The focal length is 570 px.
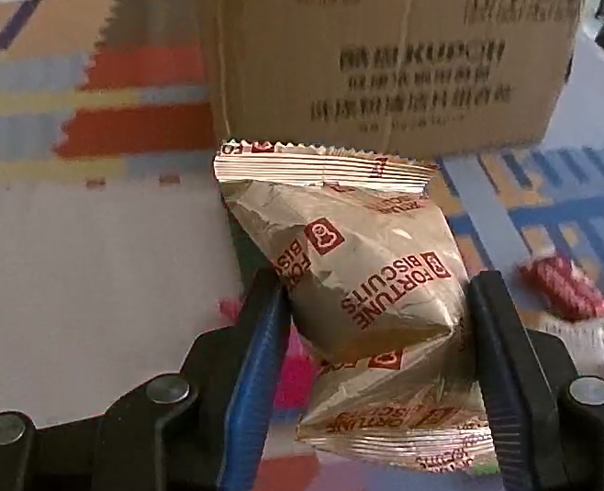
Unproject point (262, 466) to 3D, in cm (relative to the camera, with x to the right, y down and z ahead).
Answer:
(-1.9, 9.6, 23.2)

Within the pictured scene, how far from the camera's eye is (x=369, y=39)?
0.284 meters

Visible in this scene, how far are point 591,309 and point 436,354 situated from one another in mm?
198

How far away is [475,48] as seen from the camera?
0.302m

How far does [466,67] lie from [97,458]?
30.2cm

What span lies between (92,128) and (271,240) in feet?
1.054

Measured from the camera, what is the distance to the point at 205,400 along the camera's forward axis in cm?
8.9

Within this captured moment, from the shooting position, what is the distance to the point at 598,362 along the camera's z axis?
228mm

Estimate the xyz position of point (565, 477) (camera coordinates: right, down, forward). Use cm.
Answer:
(3.6, 3.5, 7.0)

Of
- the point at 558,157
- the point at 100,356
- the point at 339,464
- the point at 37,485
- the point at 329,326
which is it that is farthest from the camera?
the point at 558,157

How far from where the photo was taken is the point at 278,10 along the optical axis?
26.0 centimetres

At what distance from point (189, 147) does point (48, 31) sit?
26.9 centimetres

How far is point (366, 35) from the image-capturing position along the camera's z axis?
281 mm

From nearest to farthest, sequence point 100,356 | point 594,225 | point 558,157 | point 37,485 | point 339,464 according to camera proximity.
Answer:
point 37,485, point 339,464, point 100,356, point 594,225, point 558,157

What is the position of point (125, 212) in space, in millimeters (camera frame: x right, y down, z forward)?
(-109, -17, 336)

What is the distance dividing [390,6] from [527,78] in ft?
0.380

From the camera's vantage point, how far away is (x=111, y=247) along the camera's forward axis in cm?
31.7

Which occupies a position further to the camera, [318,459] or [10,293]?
[10,293]

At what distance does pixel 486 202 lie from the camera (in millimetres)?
343

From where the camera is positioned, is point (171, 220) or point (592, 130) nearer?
point (171, 220)

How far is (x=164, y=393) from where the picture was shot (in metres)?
0.088

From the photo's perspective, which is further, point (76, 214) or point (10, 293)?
point (76, 214)

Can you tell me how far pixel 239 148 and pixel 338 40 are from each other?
0.544 ft
